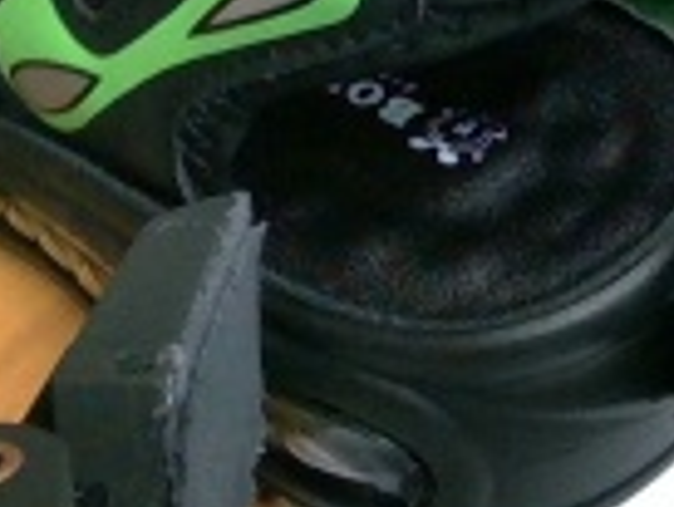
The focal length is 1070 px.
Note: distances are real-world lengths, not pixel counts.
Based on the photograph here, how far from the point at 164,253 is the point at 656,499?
85 millimetres

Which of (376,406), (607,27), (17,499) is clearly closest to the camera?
(17,499)

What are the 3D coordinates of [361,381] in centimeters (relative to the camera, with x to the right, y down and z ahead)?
(0.2, 1.1, 9.1)

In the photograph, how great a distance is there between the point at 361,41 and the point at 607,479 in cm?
4.6

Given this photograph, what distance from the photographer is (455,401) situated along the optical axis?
0.293ft

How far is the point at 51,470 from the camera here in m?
0.066

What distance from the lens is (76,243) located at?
12.5cm

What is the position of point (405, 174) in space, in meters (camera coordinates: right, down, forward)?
(0.006, -0.007, 0.099)

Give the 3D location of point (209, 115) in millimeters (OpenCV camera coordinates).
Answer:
(-12, -13, 100)

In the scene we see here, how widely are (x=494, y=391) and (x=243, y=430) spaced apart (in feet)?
0.068

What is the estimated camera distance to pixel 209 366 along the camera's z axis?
0.249 feet

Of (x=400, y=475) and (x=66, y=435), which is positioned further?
(x=400, y=475)

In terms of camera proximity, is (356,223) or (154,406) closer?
(154,406)

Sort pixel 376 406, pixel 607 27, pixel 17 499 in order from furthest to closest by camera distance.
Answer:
pixel 607 27 > pixel 376 406 > pixel 17 499

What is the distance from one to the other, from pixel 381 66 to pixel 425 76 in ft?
0.066

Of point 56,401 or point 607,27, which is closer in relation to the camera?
point 56,401

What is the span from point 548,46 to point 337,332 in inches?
1.64

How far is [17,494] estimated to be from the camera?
0.064 metres

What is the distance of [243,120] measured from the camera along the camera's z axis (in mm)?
103

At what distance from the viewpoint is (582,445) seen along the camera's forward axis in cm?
9.3

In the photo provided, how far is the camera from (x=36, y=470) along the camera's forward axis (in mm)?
66

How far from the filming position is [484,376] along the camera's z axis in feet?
0.288
